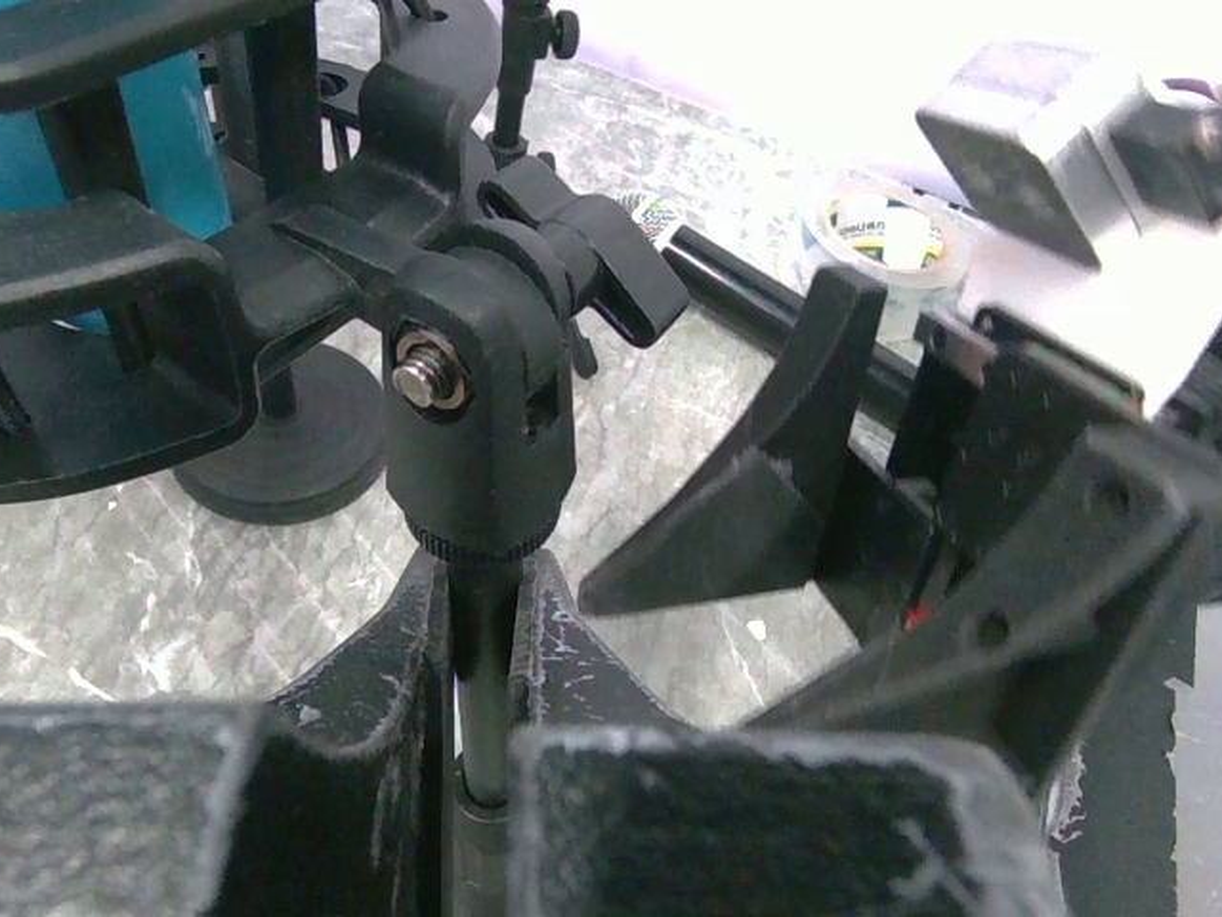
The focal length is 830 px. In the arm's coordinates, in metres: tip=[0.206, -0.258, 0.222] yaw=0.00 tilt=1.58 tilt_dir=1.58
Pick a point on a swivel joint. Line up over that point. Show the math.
Swivel joint: pixel (480, 383)
Going straight down, the gripper lands at: (498, 560)
Gap right in the image: about -0.007 m
Gap up in the image: about -0.011 m (as if seen from straight overhead; perspective puts the point's pixel above the landing spot)
Image right, in the arm's axes = (cos(yaw), sin(yaw)) = (cos(0.00), sin(0.00)) = (1.000, 0.000)
Image up, in the arm's axes = (-sin(yaw), cos(yaw)) = (0.000, 1.000)
Move = gap right * image right + gap up * image up = -0.007 * (1.000, 0.000) + (-0.011) * (0.000, 1.000) = (-0.007, -0.011) m
New position = tip + move = (0.206, -0.258) + (-0.007, -0.011) = (0.199, -0.269) m
Length of the move = sqrt((-0.007)^2 + (-0.011)^2) = 0.013 m
Already lined up (within 0.02 m)? 0.013 < 0.02, so yes
